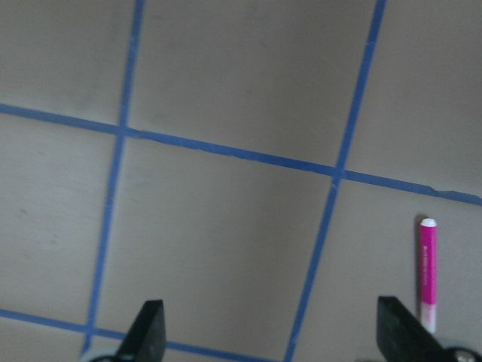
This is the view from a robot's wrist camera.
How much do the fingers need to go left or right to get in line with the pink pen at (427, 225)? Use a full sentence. Compared with the fingertips, the pink pen at (427, 225) sits off to the side by 19 cm right.
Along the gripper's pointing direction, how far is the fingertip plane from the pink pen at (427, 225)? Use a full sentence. For the fingertips to be even with the pink pen at (427, 225), the arm must advance 23 cm.
